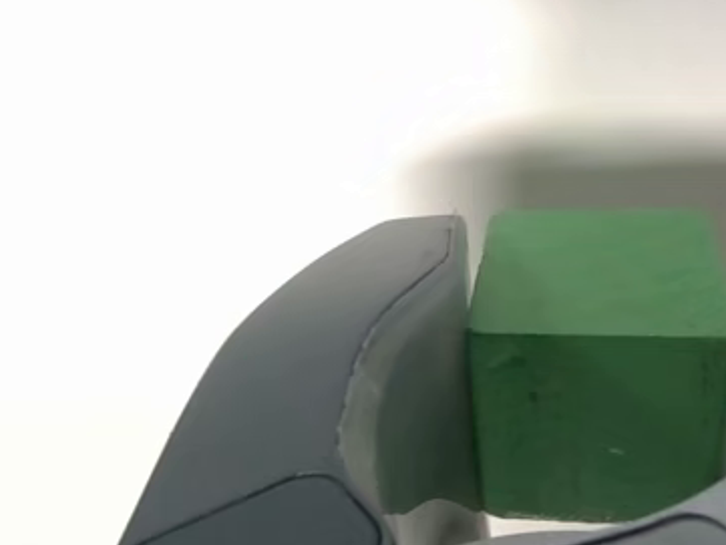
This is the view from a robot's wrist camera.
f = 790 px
From the viewpoint of this photo, the point at (517, 473) is 11.6cm away.
The distance between the lens and the point at (648, 67) is 16.4cm.
The real-world distance between the point at (550, 439) and the point at (676, 71) is approximately 9.5cm.
The segment joining the point at (316, 198) and the point at (648, 67) has a length of 8.3cm.
Looking through the camera, the point at (550, 439) is about 11.2cm away.
The point at (316, 198) is at a depth of 19.5cm.
